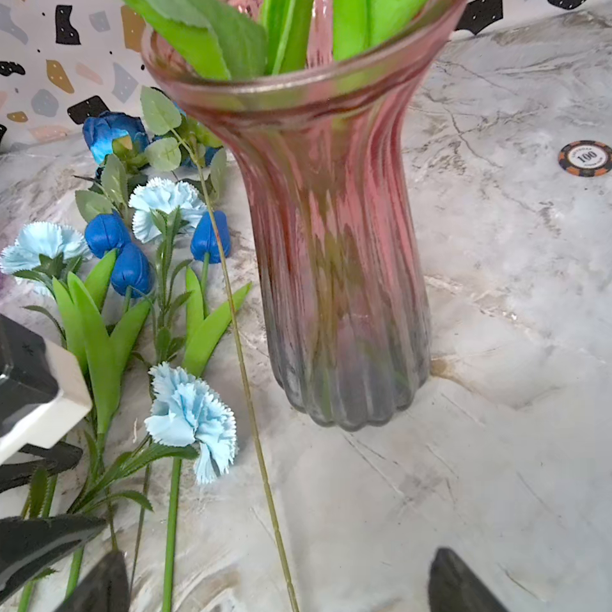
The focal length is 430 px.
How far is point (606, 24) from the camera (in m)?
0.436
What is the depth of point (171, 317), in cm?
35.0
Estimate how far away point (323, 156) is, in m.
0.138
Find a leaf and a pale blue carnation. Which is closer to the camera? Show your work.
Leaf: pixel (162, 117), depth: about 41.6 cm
Pale blue carnation: pixel (192, 419), depth: about 26.0 cm
Comparison: 26.0 < 41.6
Closer: pale blue carnation
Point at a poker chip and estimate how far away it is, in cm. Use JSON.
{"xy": [589, 158], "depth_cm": 34.7}
